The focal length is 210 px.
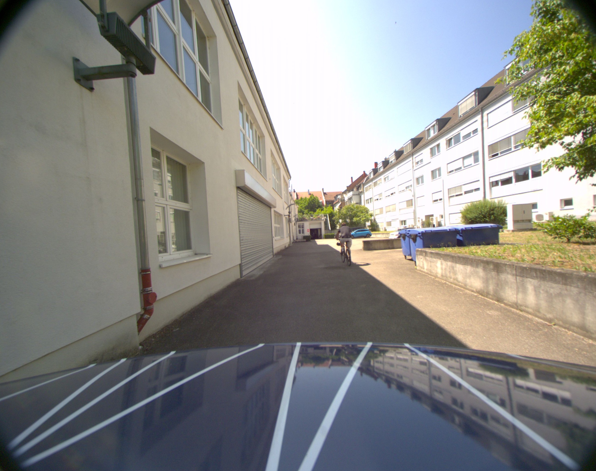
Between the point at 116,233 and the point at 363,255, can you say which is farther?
the point at 363,255

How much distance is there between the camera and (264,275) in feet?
27.5

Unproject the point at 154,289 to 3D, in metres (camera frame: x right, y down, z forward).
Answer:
(-2.31, 0.86, 3.36)

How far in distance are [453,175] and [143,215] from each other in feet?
101

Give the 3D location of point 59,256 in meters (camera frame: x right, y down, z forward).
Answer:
(-2.32, 0.20, 2.04)

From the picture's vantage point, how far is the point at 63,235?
2.09m

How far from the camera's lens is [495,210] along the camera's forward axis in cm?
1611

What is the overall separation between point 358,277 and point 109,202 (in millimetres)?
6395

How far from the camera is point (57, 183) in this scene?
6.73ft

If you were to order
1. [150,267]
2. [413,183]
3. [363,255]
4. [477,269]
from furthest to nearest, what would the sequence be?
[413,183] > [363,255] > [477,269] > [150,267]

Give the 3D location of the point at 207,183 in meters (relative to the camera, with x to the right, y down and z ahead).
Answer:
(-2.28, -1.29, 5.28)

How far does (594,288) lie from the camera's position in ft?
8.06

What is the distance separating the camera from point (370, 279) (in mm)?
6427

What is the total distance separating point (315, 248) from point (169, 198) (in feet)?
49.0

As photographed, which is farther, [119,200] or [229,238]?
[229,238]

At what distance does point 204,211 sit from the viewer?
16.8 feet

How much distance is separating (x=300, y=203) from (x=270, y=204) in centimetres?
6403

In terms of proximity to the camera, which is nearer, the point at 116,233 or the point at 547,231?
the point at 116,233

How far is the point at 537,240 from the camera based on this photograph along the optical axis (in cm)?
828

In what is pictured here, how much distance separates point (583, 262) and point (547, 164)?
2.77 m

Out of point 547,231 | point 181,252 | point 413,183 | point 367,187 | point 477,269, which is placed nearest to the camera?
point 477,269

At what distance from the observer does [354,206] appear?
48.6 m

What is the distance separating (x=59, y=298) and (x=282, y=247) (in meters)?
15.9
